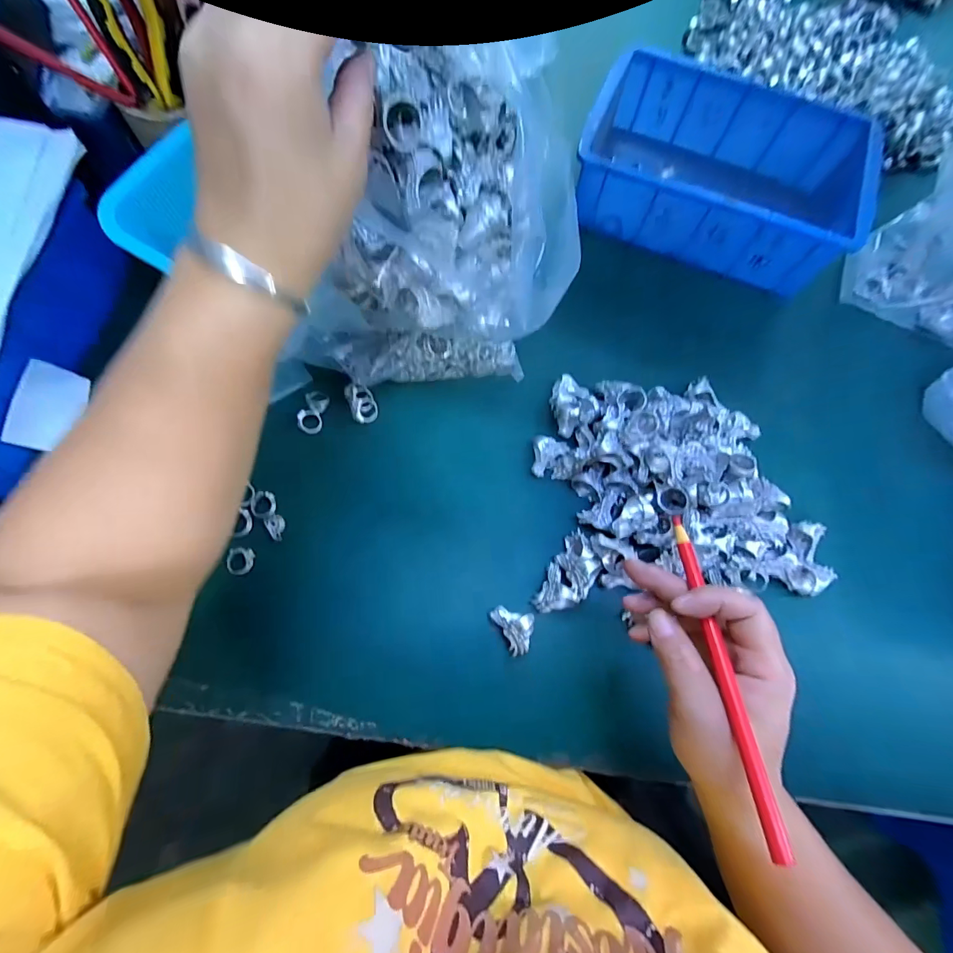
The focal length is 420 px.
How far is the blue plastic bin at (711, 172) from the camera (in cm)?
47.9
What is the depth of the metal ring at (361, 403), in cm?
40.1
